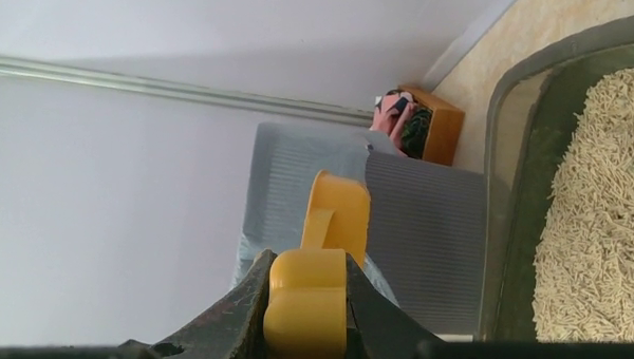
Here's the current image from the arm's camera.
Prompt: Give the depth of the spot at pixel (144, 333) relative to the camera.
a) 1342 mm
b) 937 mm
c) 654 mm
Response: b)

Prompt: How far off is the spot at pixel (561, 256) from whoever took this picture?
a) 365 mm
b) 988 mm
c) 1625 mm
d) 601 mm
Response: a)

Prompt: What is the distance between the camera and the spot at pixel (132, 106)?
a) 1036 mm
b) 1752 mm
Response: a)

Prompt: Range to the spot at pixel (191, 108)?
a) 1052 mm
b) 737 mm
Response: a)

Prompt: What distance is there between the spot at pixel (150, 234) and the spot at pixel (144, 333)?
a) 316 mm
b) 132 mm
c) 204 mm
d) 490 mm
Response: c)

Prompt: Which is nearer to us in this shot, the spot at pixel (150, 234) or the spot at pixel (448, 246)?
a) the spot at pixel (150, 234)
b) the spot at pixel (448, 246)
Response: b)

